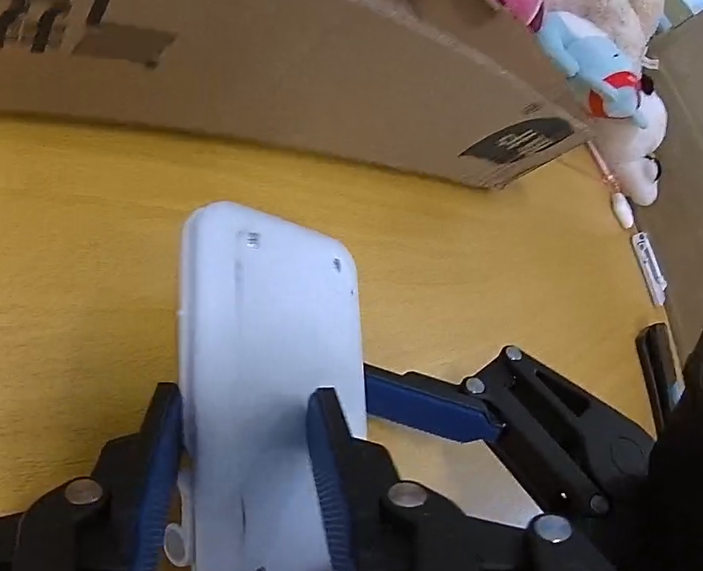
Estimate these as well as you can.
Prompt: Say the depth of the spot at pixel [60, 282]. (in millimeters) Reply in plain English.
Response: Measured from the camera, the spot at pixel [60, 282] is 125 mm away.

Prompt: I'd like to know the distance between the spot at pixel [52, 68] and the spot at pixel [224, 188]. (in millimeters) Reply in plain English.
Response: Taking depth into account, the spot at pixel [52, 68] and the spot at pixel [224, 188] are 79 mm apart.

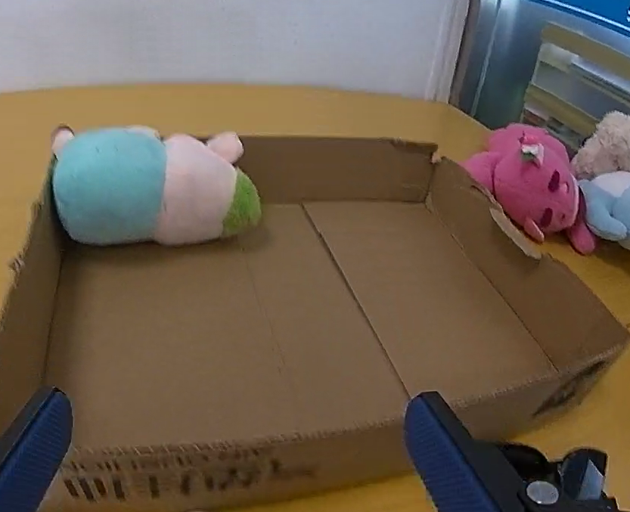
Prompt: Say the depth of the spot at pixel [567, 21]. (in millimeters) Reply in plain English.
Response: Measured from the camera, the spot at pixel [567, 21] is 822 mm away.

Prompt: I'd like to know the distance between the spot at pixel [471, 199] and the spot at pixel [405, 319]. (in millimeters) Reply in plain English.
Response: Taking depth into account, the spot at pixel [471, 199] and the spot at pixel [405, 319] are 186 mm apart.

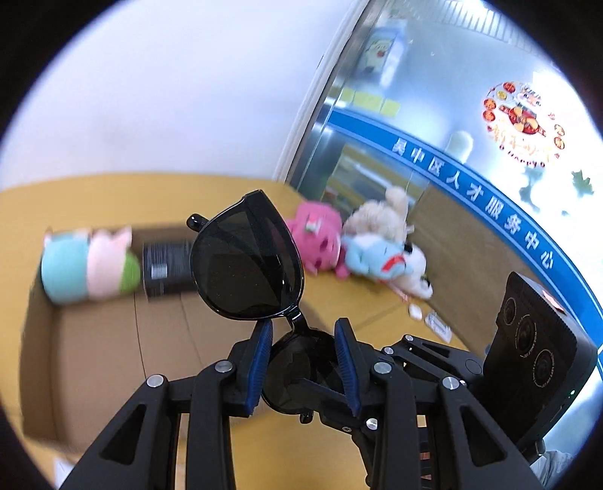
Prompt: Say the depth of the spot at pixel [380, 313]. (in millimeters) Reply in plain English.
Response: Measured from the camera, the spot at pixel [380, 313] is 556 mm away.

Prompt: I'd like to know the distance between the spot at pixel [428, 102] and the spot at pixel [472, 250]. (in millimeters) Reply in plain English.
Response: Taking depth into account, the spot at pixel [428, 102] and the spot at pixel [472, 250] are 529 mm apart.

